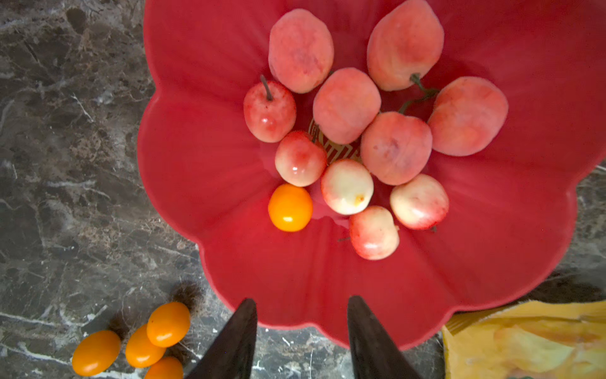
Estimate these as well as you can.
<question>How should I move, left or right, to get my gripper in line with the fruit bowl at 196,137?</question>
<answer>Left</answer>
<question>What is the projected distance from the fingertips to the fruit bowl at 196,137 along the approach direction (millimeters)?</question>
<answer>76 millimetres</answer>
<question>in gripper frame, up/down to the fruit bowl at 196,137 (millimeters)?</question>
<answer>Up by 53 millimetres</answer>
